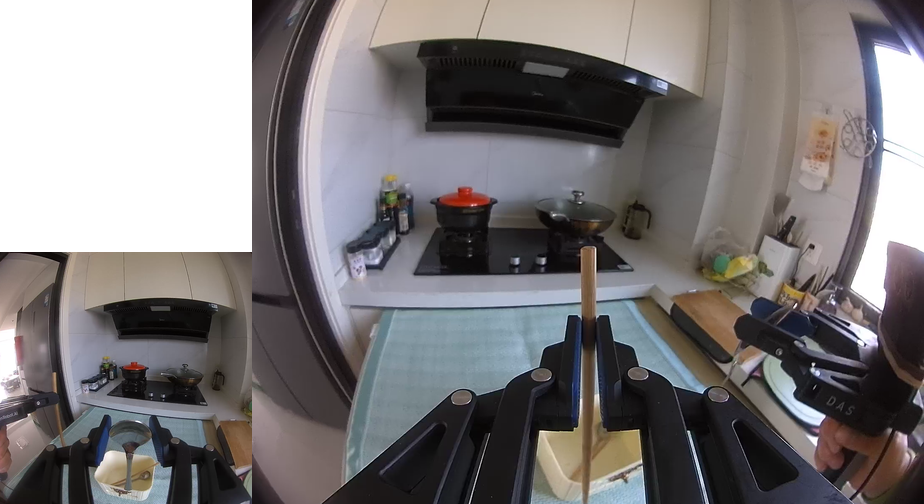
- the chopstick @ (154, 465) distance to camera: 26.7cm
- point (141, 349) depth value: 121.3cm
- lens-to-point (94, 365) distance: 115.5cm
